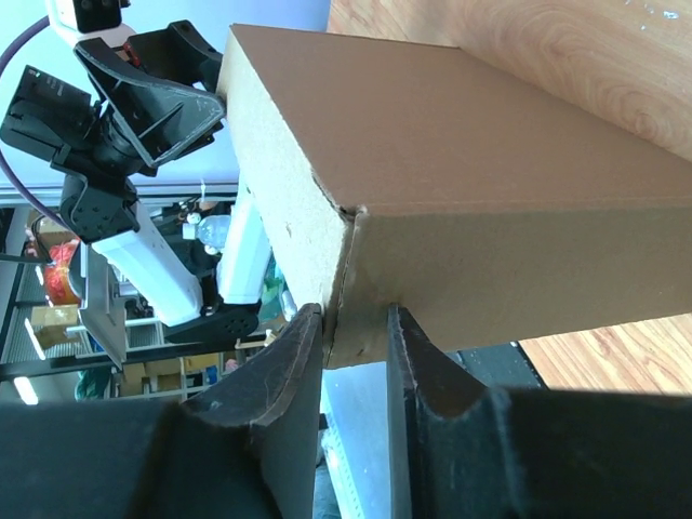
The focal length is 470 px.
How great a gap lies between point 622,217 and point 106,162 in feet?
1.456

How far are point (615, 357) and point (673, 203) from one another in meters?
0.122

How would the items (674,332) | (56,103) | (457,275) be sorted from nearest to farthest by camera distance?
(457,275)
(674,332)
(56,103)

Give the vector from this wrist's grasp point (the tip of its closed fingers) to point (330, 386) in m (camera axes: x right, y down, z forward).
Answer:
(-0.023, 0.198, 0.640)

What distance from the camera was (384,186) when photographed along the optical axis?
0.460 feet

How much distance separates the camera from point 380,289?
14.0 centimetres

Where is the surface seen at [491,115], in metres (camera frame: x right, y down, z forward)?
(0.071, -0.070, 0.223)

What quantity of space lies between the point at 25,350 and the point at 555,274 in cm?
501.1

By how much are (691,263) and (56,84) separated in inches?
18.56

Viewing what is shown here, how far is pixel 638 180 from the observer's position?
6.94 inches

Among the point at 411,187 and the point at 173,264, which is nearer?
the point at 411,187

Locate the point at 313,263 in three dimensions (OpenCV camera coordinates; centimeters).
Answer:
(-1.1, 0.1, 15.1)

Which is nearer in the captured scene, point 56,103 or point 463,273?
point 463,273

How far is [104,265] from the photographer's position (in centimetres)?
82.2

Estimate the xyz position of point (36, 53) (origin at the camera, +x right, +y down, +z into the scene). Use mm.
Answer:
(-444, -295, 664)

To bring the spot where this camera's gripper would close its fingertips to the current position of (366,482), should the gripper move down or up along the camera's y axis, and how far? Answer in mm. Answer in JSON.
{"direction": "down", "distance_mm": 295}

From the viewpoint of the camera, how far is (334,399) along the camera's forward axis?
76.7 cm

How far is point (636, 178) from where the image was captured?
0.178 m

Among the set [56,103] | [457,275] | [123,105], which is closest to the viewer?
[457,275]

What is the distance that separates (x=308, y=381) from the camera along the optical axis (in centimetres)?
8.4

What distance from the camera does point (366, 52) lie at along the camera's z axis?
295mm

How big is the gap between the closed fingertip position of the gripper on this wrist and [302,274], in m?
0.021

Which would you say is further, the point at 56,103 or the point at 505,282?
the point at 56,103

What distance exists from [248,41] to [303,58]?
1.59 inches

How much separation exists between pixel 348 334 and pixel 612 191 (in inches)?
4.21

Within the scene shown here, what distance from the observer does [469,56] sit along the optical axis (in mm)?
348

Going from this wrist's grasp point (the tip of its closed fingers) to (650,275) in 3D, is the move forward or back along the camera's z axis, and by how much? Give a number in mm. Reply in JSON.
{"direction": "forward", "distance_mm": 37}
